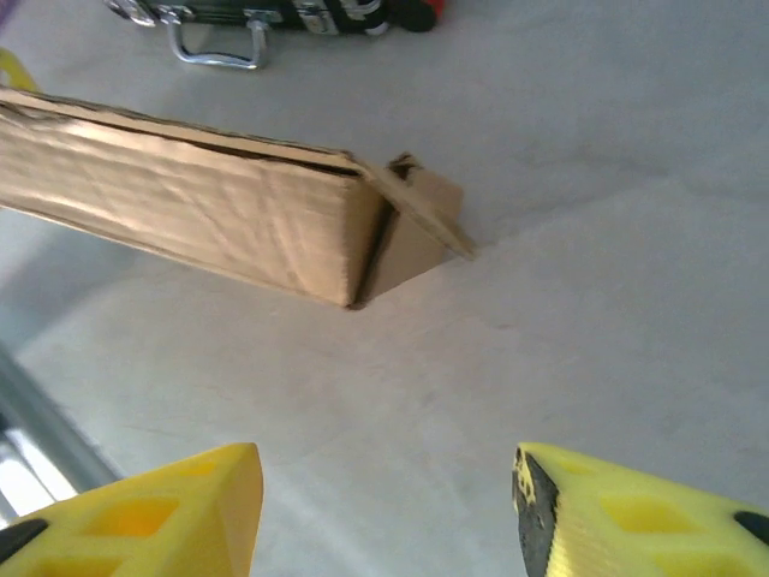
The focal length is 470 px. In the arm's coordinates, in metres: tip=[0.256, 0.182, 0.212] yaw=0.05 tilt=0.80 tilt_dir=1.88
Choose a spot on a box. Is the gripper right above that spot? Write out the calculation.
Box: pixel (319, 222)
Spot straight below the gripper: (472, 448)
Gap right in the image ≈ -0.029 m
Gap up in the image ≈ 0.072 m
Image right, in the arm's axes = (cos(yaw), sin(yaw)) = (cos(0.05), sin(0.05)) = (0.999, 0.050)
Image up, in the arm's axes = (-sin(yaw), cos(yaw)) = (-0.050, 0.999)
Move = gap right × image right + gap up × image up = -0.029 × (0.999, 0.050) + 0.072 × (-0.050, 0.999) = (-0.033, 0.070) m
Goal = tip + move = (0.256, 0.182) + (-0.033, 0.070) = (0.223, 0.252) m
Length of the move = √((-0.033)² + 0.070²) = 0.077 m
Lined up (within 0.02 m)? 0.077 ≥ 0.02, so no
